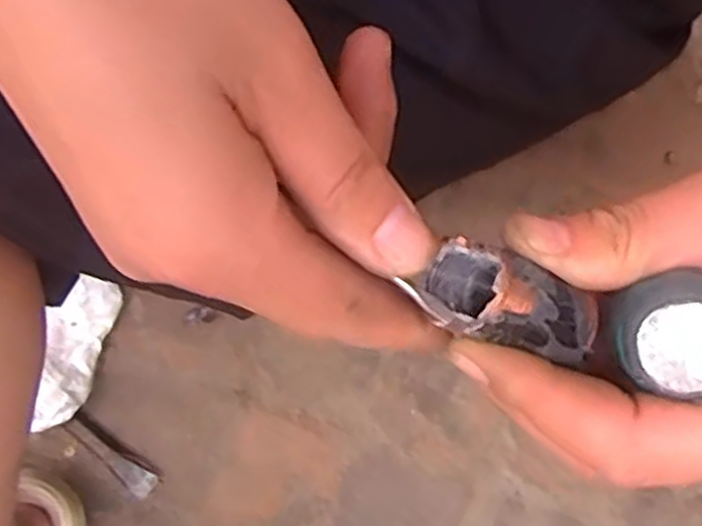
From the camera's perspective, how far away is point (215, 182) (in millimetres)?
155

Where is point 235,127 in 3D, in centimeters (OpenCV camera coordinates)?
(-2.3, -2.7, 15.6)

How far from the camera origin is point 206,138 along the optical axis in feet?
0.504

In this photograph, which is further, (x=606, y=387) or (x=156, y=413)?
(x=156, y=413)

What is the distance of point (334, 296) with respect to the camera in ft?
0.582

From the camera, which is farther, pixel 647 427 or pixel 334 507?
pixel 334 507

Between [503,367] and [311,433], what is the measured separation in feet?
1.759

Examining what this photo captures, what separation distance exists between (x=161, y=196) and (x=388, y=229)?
51mm

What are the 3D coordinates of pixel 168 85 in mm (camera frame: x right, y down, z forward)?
(-35, -34, 150)

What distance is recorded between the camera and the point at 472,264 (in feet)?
0.640

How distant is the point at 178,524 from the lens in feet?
2.163

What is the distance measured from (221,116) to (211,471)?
0.568 meters

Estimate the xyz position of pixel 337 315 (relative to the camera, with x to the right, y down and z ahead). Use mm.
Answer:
(-3, 12, 179)

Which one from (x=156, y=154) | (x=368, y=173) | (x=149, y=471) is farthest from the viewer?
(x=149, y=471)

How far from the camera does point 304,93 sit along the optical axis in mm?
162

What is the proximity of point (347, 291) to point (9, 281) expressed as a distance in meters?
0.217

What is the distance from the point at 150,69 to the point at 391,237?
2.48 inches

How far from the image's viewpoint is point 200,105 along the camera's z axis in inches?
6.01

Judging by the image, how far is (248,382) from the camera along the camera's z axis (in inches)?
27.61

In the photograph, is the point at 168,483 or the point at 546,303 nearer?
the point at 546,303

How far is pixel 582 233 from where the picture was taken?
0.616 feet

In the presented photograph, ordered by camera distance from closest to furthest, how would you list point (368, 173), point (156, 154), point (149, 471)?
1. point (156, 154)
2. point (368, 173)
3. point (149, 471)

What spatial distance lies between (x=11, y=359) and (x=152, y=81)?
0.255 metres
